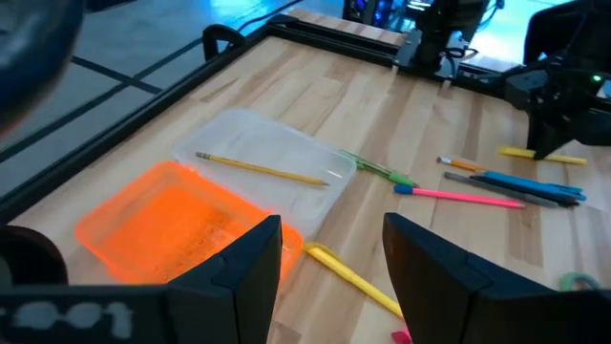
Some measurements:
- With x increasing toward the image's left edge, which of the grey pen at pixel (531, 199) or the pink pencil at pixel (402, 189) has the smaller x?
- the grey pen
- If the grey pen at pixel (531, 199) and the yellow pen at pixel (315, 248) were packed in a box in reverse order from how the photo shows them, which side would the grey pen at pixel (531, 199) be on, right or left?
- left
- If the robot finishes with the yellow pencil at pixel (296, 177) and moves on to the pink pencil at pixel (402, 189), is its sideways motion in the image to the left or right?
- right
